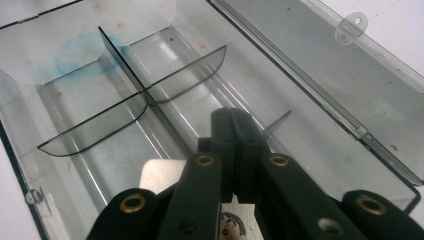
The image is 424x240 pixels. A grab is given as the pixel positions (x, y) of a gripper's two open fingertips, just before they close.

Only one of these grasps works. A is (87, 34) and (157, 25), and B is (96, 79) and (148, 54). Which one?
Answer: B

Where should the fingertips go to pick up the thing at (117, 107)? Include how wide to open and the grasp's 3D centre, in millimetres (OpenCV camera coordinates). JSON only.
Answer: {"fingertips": [[104, 73], [137, 53]], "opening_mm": 28, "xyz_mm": [-64, -41, 155]}

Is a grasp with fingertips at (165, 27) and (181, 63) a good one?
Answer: No

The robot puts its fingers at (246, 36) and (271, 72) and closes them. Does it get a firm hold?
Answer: No

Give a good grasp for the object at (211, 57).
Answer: [[200, 47], [218, 84]]

